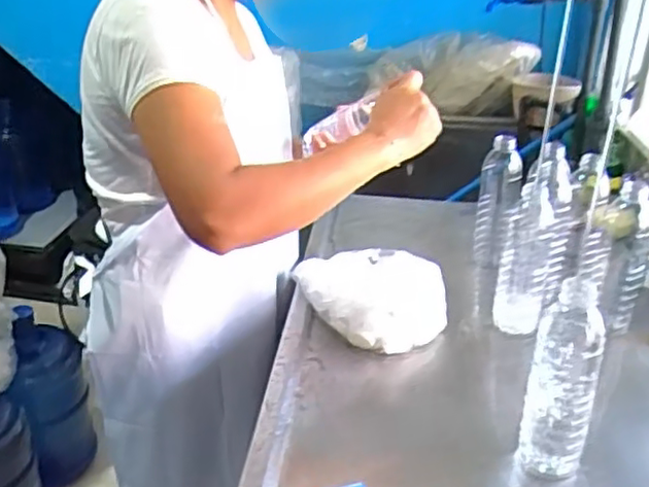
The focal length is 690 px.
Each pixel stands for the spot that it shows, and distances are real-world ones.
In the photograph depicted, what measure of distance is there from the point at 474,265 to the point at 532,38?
817mm

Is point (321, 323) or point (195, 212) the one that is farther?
point (321, 323)

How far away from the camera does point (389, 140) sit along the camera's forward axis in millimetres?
830

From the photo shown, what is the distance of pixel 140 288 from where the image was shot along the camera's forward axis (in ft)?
3.100

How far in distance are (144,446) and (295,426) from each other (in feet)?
1.204

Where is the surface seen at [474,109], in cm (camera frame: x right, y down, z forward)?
(38.9, -34.8, 181.8)

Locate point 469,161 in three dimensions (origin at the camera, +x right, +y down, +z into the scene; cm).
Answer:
(37.7, -21.5, 182.5)

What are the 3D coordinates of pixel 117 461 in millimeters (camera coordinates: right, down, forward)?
(-318, 336, 1053)

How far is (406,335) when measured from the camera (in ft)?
2.918

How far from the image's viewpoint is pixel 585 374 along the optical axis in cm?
67.2

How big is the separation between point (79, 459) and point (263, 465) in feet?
3.851

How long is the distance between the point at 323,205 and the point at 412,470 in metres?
0.303

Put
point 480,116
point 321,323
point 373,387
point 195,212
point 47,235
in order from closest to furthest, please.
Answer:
point 195,212, point 373,387, point 321,323, point 480,116, point 47,235

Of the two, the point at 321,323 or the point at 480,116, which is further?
the point at 480,116

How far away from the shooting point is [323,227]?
1164mm

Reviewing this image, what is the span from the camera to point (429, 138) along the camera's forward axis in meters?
0.846

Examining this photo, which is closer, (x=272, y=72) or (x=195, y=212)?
(x=195, y=212)

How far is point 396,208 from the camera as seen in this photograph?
4.248 feet

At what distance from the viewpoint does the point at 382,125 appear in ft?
2.733

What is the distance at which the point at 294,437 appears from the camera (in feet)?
2.488

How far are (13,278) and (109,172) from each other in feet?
5.974

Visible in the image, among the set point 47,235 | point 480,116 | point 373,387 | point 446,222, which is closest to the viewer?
point 373,387

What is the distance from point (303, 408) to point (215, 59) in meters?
0.460
